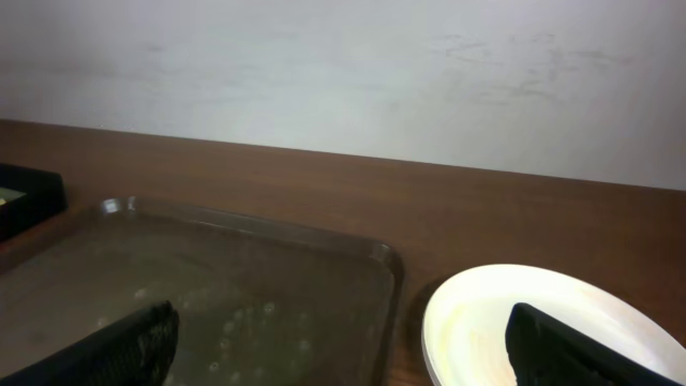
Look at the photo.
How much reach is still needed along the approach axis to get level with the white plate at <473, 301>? about 17.4 cm
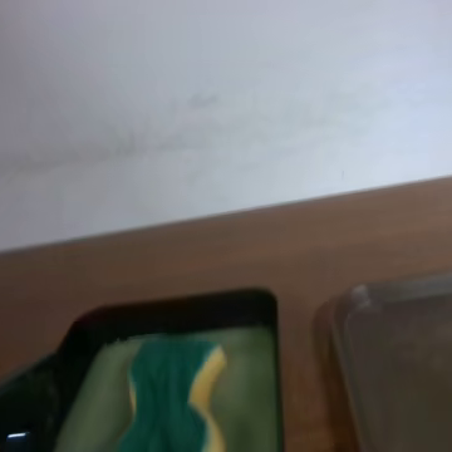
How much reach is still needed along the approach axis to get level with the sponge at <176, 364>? about 16.1 cm
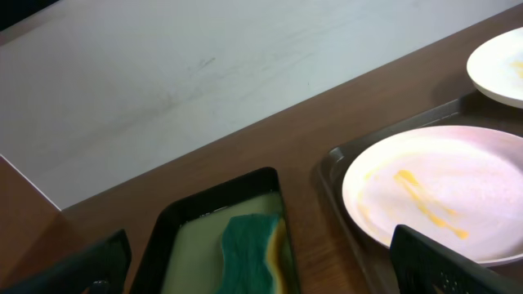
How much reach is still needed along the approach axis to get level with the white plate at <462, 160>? about 18.9 cm
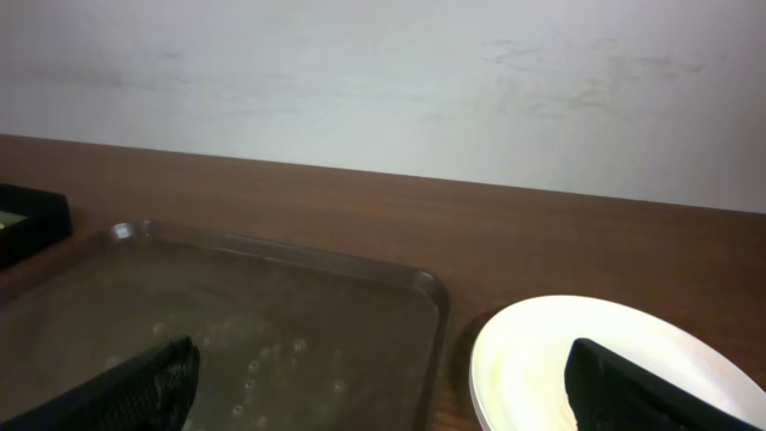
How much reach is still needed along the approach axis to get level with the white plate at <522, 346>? about 16.7 cm
